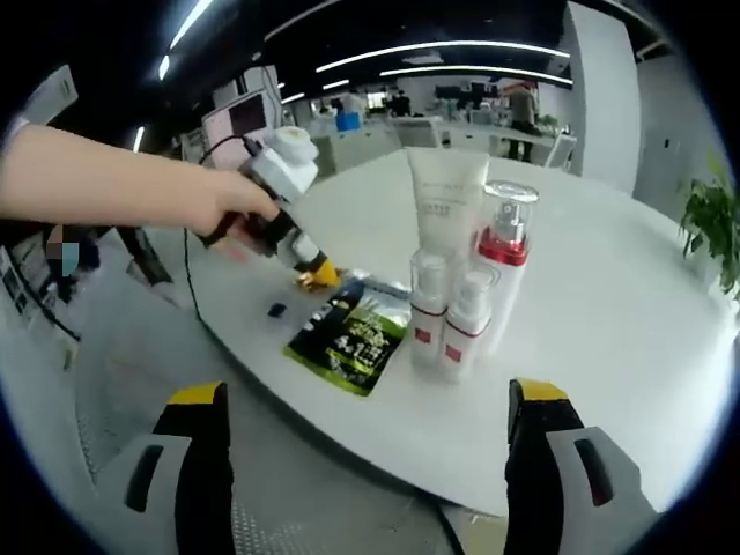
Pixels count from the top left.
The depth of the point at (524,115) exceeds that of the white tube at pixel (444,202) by 256.7 cm.
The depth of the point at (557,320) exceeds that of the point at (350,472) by 7.3 cm.
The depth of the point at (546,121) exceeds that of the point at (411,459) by 297.6 cm.
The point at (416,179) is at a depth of 17.0 cm.
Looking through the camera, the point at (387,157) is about 102.4 cm away.
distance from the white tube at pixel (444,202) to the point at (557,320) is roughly 22.0 cm
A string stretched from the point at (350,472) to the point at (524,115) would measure 465.2 cm.
